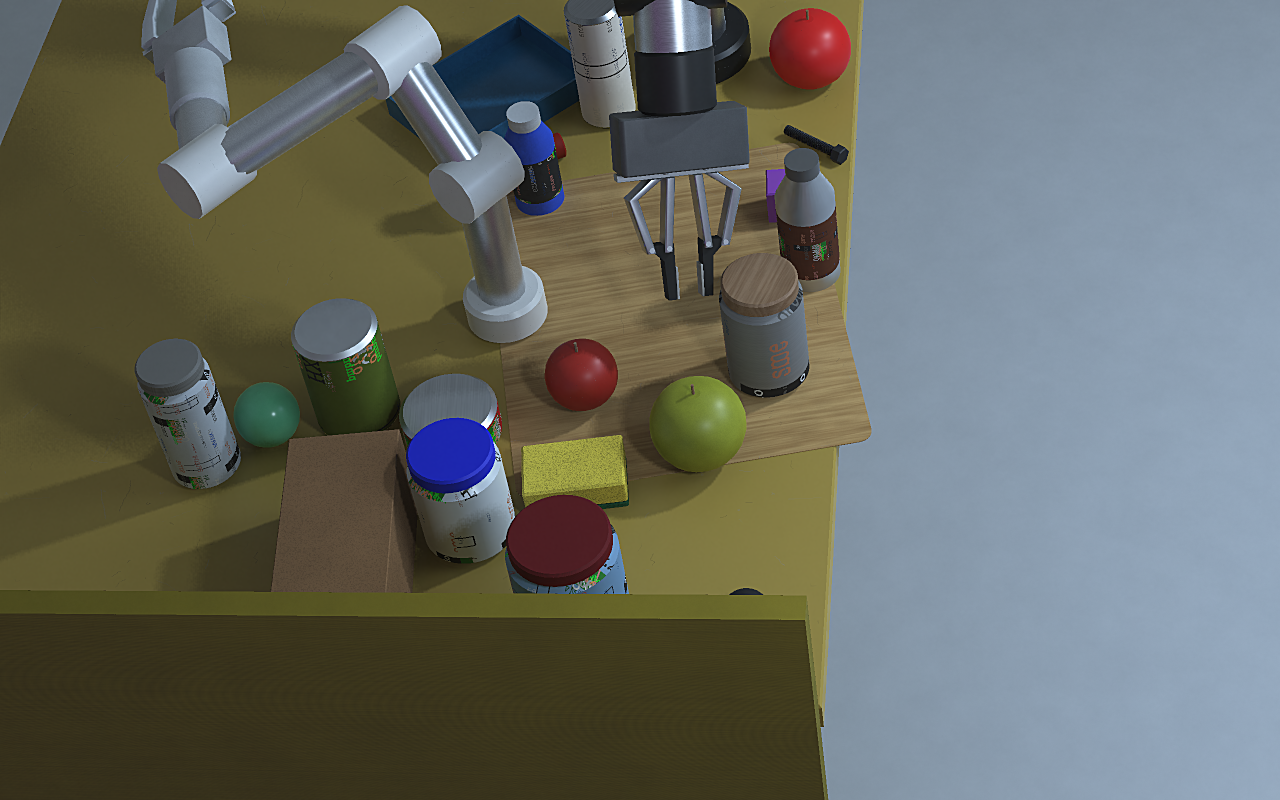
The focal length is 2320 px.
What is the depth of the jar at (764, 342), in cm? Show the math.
True size ≈ 12.5 cm
Opposite edges: (756, 253), (770, 396)
Apparent size = √((770 - 756)² + (396 - 253)²) = 144 px
Distance from the camera = focal length × true size / apparent size = 2320 × 12.5 / 144 = 201.4 cm
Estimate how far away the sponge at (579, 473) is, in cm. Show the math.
True size ≈ 8.6 cm
Opposite edges: (522, 477), (626, 471)
Apparent size = √((626 - 522)² + (477 - 471)²) = 104 px
Distance from the camera = focal length × true size / apparent size = 2320 × 8.6 / 104 = 191.8 cm
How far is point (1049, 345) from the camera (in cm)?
287.8
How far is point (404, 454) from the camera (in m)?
1.91
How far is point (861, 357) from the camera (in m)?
2.90
